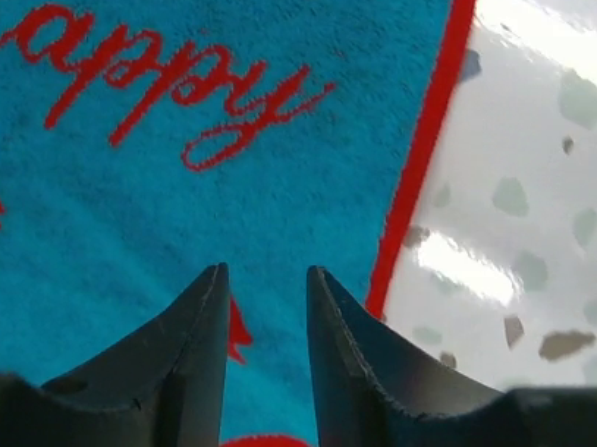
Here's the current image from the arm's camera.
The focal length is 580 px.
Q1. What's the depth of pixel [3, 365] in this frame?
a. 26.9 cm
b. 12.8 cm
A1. a

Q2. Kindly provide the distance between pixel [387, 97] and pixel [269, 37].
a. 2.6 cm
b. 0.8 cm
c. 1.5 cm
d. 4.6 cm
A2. d

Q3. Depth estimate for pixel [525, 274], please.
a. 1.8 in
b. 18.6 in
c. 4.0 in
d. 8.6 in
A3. d

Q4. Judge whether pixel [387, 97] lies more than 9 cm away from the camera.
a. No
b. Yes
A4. b

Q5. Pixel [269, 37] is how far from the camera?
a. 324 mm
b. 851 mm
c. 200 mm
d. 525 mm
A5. c

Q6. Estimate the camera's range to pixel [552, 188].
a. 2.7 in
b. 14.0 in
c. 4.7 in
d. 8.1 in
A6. d

